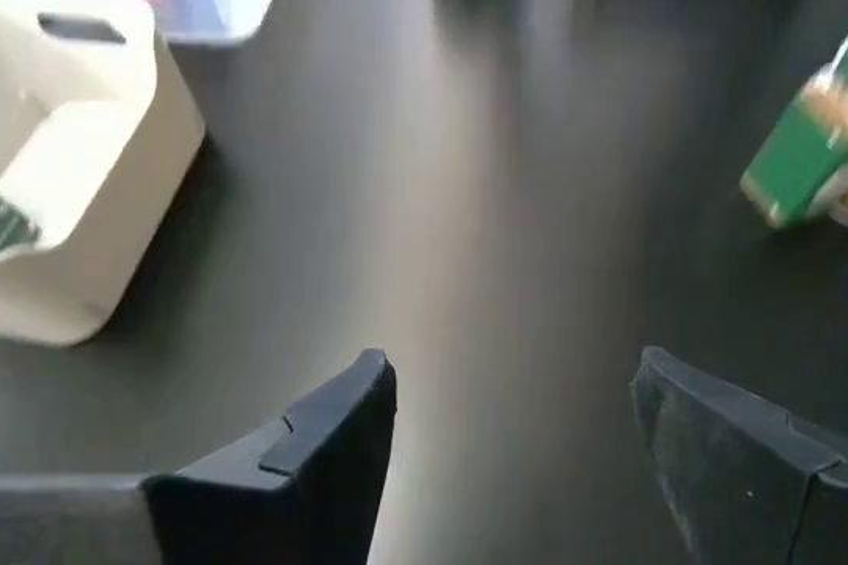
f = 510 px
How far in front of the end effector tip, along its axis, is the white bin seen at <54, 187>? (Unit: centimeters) To be level with the white bin seen at <54, 187>, the gripper must still advance 24.4 centimeters.
